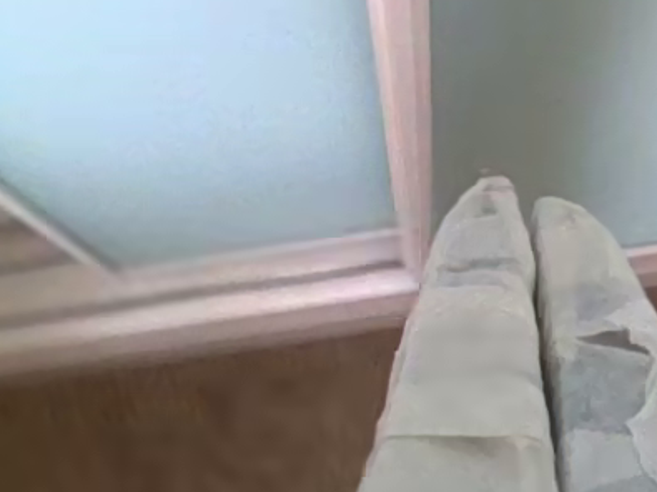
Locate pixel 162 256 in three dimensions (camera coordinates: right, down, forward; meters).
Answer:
(-0.114, 0.008, 0.762)

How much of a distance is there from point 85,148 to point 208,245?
20.1 cm

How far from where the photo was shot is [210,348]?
84.3 centimetres

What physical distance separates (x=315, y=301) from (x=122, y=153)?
0.25 m

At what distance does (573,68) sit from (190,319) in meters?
0.40

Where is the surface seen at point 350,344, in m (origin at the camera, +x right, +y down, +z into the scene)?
(0.019, 0.078, 0.840)

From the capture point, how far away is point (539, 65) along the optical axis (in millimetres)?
478

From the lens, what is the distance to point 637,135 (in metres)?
0.57

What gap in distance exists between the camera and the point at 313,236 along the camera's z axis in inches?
29.96

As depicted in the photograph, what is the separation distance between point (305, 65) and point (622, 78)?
150mm

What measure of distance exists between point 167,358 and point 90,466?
10.1 centimetres

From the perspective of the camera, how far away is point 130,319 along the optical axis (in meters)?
0.79

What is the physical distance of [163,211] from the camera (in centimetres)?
66.8

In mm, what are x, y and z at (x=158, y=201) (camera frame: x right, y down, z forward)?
(-100, -26, 654)

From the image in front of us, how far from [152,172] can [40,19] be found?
0.593ft

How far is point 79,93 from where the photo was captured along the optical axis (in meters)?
0.50

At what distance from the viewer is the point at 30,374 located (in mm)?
854

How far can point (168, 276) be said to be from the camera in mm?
792
